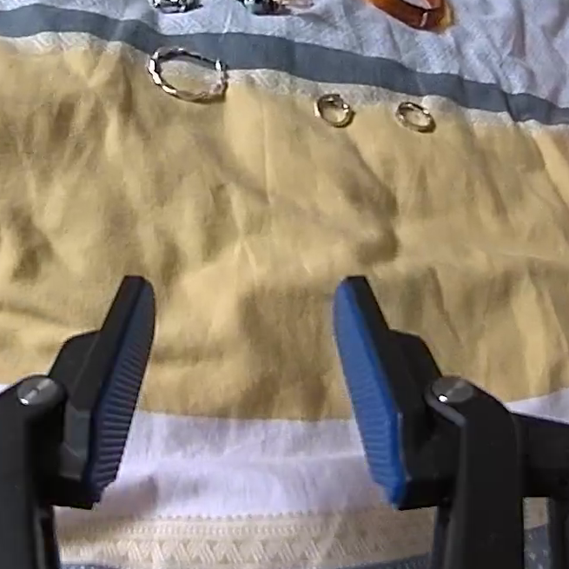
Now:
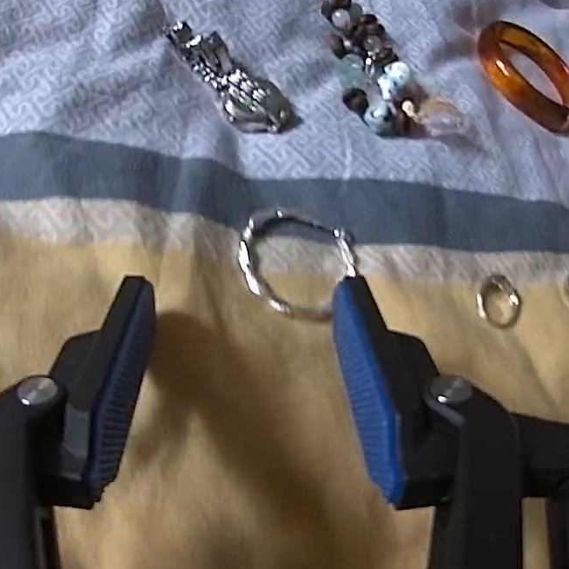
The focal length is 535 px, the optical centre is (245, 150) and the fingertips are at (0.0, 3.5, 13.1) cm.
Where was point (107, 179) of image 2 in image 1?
[74, 25]
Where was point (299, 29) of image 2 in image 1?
out of view
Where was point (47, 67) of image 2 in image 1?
out of view
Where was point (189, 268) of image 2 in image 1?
[115, 62]
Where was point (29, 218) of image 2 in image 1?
[27, 42]
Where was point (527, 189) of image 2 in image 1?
[369, 50]
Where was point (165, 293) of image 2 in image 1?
[98, 72]
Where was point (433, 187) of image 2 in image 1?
[286, 39]
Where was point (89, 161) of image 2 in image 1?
[65, 17]
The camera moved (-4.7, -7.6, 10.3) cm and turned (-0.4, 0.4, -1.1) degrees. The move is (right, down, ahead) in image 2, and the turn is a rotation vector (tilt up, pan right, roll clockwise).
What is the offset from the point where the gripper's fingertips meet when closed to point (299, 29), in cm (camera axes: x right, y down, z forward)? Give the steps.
Match in image 1: out of view, so can't triangulate
Depth ≈ 22.6 cm
Right of the camera = (x − centre x) × depth ÷ focal length = (299 − 245) × 22.6 ÷ 535 = 2.3 cm
Down from the camera = (y − centre y) × depth ÷ focal length = (29 − 150) × 22.6 ÷ 535 = -5.1 cm
From the fingertips = (right, down, depth) − fingertips = (2.3, -5.1, 22.6) − (0.0, 3.5, 13.1) = (2.3, -8.6, 9.5) cm
If I closed now, would that point be between the fingertips? no
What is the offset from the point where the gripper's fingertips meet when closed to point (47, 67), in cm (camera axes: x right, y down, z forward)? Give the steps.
Match in image 1: out of view, so can't triangulate
Depth ≈ 17.6 cm
Right of the camera ≈ -6.9 cm
Down from the camera ≈ -2.9 cm
From the fingertips = (right, down, depth) − fingertips = (-6.9, -2.9, 17.6) − (0.0, 3.5, 13.1) = (-6.9, -6.4, 4.5) cm
If I closed now, would that point be between the fingertips? no
